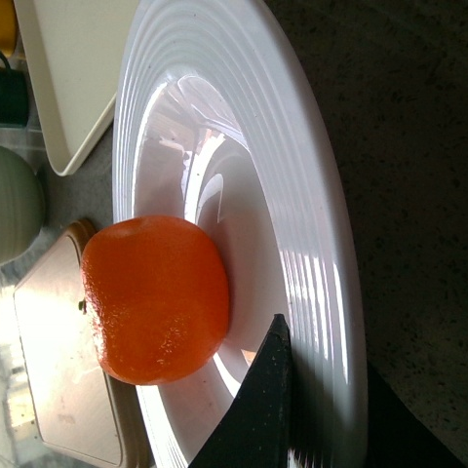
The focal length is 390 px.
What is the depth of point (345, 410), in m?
0.07
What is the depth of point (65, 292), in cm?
35.1
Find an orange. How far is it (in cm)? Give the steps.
Location: (153, 273)
Edge pixels: (137, 217), (177, 378)
Size in the image = sqrt((177 - 137)^2 + (378 - 217)^2) = 166 px
Actual size ≈ 6.3 cm
Distance = focal length * actual size / size in the image = 390 * 6.3 / 166 = 14.8 cm
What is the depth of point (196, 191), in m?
0.17
